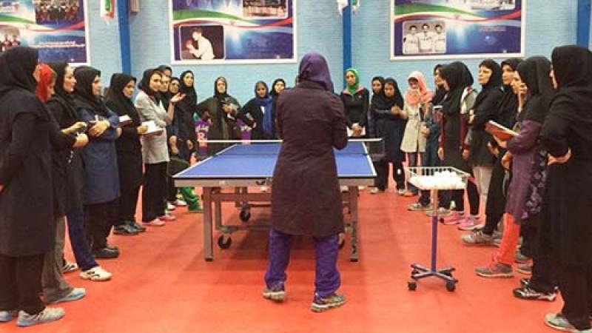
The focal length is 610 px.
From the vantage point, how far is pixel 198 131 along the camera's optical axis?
425 inches

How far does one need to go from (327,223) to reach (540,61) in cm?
179

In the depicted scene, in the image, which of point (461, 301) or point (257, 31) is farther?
point (257, 31)

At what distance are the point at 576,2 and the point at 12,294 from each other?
1054 centimetres

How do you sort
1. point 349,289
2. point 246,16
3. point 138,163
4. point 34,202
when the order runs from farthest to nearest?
point 246,16 > point 138,163 > point 349,289 > point 34,202

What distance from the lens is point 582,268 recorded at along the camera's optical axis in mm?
3352

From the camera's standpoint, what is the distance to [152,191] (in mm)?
6453

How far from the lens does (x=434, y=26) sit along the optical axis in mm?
11188

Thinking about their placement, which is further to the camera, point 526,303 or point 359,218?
point 359,218

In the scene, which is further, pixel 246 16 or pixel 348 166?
pixel 246 16

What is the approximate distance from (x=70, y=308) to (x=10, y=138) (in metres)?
1.26

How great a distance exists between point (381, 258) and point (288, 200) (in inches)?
62.6

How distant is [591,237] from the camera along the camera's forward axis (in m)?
3.29

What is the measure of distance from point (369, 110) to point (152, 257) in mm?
4090

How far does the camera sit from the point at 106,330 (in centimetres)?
369

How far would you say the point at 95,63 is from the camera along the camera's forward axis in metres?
12.2

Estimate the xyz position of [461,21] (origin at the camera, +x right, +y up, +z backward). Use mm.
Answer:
(3014, 2636, -11094)

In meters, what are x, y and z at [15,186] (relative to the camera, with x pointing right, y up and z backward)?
(-1.61, -0.12, -3.50)

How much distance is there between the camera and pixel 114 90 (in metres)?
5.69

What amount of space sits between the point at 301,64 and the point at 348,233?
2.42 metres

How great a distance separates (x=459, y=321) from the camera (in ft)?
12.3

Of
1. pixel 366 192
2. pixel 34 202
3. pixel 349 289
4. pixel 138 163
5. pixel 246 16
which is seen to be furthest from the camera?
pixel 246 16

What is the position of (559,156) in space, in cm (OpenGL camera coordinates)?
(140, 5, -325)
